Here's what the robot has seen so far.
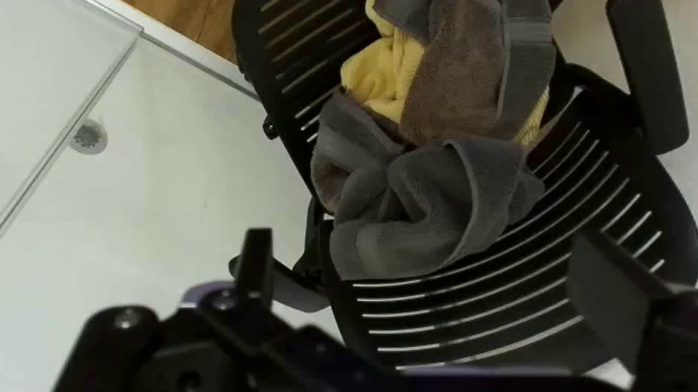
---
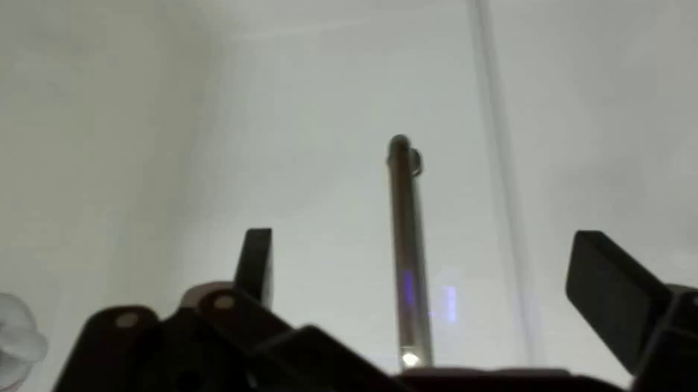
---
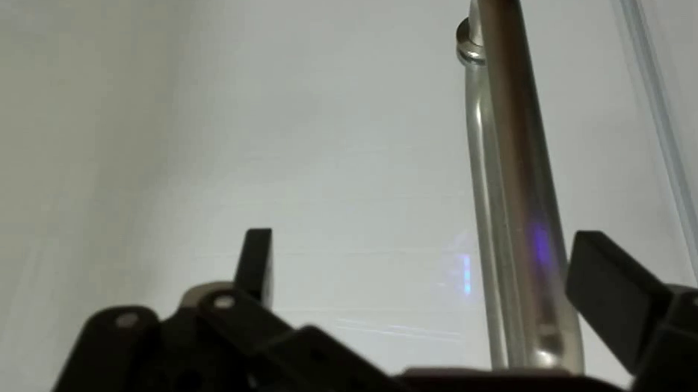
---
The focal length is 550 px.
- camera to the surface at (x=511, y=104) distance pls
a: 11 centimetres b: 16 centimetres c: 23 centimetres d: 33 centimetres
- c
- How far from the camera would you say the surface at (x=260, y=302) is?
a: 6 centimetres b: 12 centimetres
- b
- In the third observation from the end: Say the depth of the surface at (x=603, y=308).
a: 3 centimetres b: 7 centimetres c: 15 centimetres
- c
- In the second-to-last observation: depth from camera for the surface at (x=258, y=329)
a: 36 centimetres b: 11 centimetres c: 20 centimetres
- b
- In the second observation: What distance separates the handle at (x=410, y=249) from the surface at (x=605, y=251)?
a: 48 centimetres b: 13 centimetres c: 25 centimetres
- c
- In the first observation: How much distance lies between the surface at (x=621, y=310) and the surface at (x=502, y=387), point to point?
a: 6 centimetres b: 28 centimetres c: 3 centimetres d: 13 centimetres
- a
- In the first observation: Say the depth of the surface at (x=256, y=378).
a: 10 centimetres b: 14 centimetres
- a
